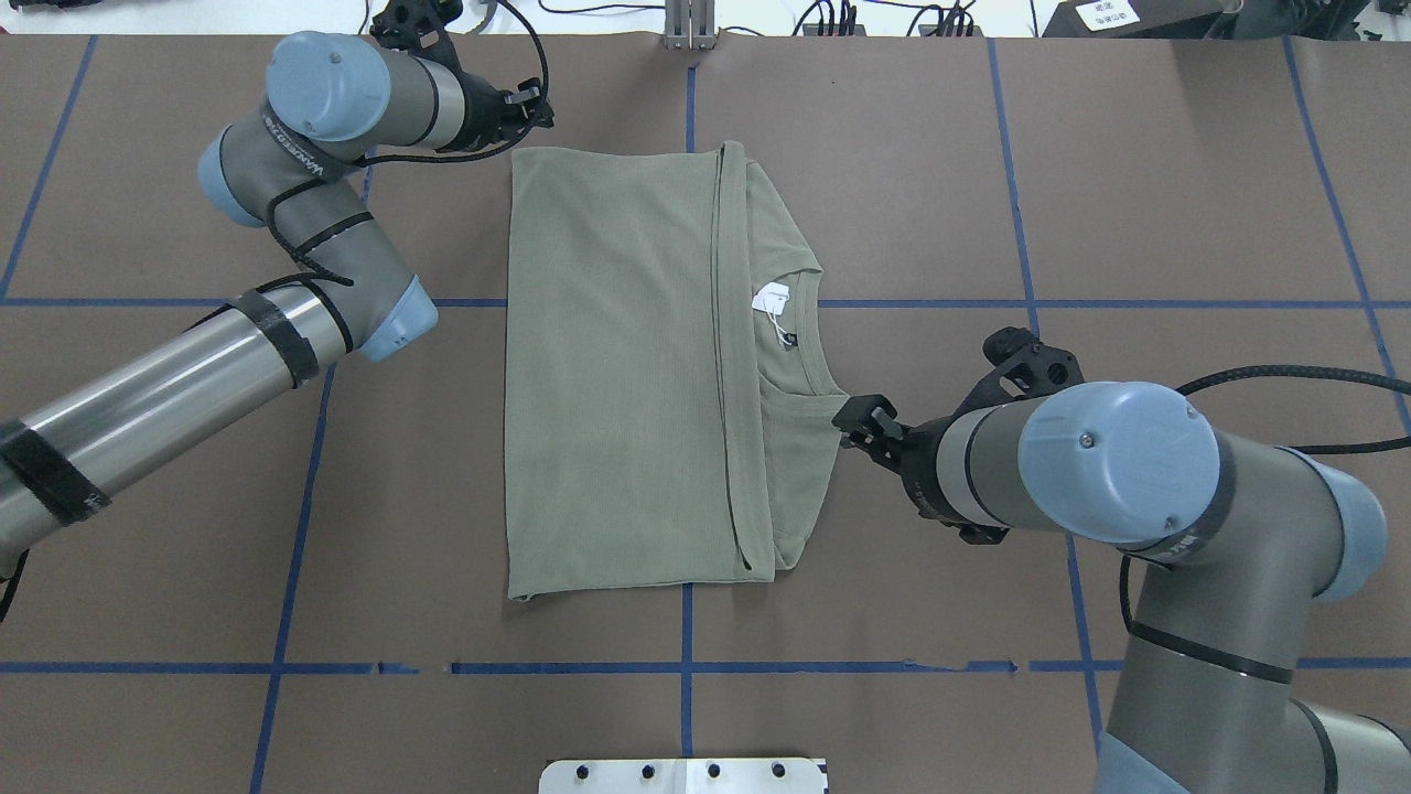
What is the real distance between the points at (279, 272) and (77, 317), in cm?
22.9
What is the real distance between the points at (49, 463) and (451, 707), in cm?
39.6
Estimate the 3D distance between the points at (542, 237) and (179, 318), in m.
0.426
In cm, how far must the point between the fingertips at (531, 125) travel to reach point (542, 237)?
12.5
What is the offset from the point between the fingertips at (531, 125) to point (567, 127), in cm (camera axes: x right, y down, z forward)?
1.8, -3.9, 12.0
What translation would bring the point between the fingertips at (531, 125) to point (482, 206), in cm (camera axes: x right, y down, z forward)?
-7.8, 7.3, 7.6
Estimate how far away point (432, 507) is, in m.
0.815
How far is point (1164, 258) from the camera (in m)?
0.930
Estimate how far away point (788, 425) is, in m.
0.845
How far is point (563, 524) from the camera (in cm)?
79.3
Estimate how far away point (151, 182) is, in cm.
94.4
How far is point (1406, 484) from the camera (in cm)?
82.8
